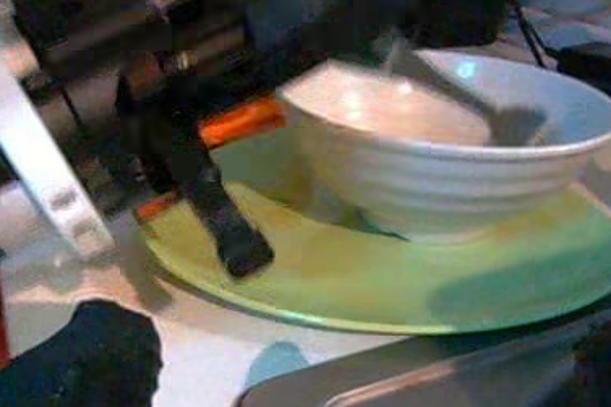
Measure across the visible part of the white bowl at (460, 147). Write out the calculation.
True size ≈ 12.1 cm
Edge pixels: (299, 147), (597, 147)
Apparent size = 597 - 299 = 298 px
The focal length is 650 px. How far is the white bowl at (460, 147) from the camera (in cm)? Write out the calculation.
Distance from the camera = focal length × true size / apparent size = 650 × 12.1 / 298 = 26.4 cm
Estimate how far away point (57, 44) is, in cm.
14.9
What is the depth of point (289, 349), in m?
0.257
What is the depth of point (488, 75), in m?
0.346
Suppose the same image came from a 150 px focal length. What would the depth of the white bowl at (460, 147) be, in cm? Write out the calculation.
Distance from the camera = focal length × true size / apparent size = 150 × 12.1 / 298 = 6.1 cm
